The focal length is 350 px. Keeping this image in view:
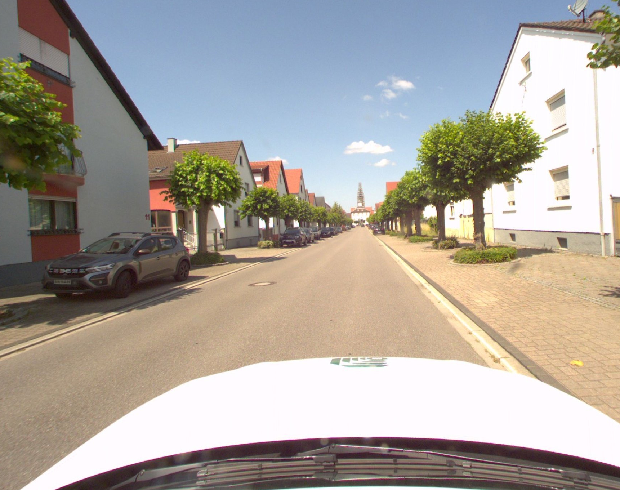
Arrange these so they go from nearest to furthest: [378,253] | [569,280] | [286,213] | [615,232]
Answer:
1. [569,280]
2. [615,232]
3. [378,253]
4. [286,213]

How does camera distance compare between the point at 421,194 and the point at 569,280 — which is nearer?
the point at 569,280

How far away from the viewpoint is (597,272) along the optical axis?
7462mm

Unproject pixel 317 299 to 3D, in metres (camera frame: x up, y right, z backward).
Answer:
(-1.09, 0.21, -7.31)

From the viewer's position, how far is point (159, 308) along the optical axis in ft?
25.6

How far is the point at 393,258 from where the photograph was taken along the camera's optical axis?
15.5 m

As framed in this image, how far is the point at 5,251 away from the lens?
1178 cm

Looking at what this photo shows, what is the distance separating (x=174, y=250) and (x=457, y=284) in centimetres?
838

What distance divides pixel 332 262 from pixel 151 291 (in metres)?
6.97

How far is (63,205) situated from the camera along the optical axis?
1433cm

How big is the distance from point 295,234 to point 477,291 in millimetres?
22820

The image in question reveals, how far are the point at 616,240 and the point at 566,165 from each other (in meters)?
3.37

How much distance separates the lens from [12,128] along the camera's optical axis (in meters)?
7.17

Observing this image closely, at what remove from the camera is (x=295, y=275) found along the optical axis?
36.1 feet

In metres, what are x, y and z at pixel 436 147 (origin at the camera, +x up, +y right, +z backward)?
(3.21, 4.27, -11.09)

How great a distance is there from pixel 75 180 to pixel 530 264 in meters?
15.3

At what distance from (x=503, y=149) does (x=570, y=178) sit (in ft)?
12.3

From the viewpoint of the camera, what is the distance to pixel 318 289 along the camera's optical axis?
27.5 feet

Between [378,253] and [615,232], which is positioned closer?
[615,232]

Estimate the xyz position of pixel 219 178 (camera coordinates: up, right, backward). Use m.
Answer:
(2.98, -3.89, -16.13)

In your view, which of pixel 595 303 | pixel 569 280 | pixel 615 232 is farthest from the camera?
pixel 615 232

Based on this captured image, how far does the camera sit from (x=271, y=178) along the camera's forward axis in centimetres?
4472
